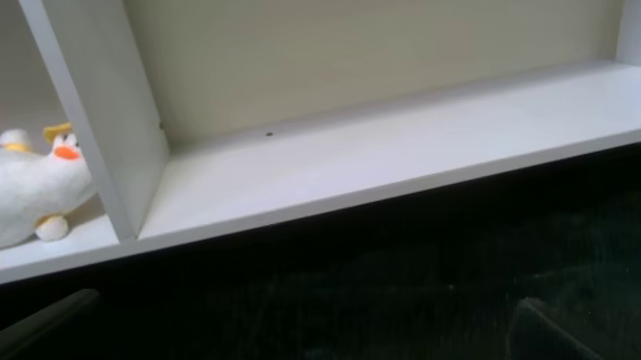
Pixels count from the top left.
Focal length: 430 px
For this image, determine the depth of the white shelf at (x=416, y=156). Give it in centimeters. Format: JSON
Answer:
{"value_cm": 35.5}
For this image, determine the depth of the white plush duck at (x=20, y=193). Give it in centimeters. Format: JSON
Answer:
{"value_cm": 30.4}
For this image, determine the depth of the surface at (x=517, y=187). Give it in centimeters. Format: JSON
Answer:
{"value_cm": 44.6}
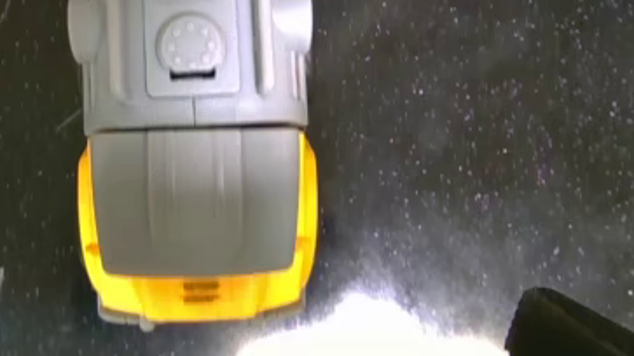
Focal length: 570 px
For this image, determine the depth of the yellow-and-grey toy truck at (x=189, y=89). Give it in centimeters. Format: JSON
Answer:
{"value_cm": 10.1}
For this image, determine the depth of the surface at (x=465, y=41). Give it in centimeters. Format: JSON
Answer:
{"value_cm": 18.9}
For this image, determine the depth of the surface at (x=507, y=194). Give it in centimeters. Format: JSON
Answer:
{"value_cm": 19.1}
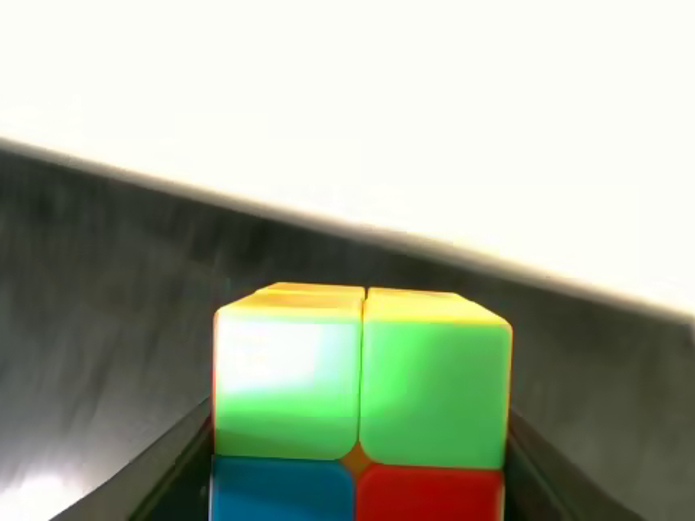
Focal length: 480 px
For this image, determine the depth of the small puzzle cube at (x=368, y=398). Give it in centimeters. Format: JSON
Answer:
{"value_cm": 8.2}
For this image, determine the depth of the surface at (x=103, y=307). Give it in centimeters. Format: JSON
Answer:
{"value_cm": 25.0}
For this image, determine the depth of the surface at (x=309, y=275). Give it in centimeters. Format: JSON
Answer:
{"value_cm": 27.3}
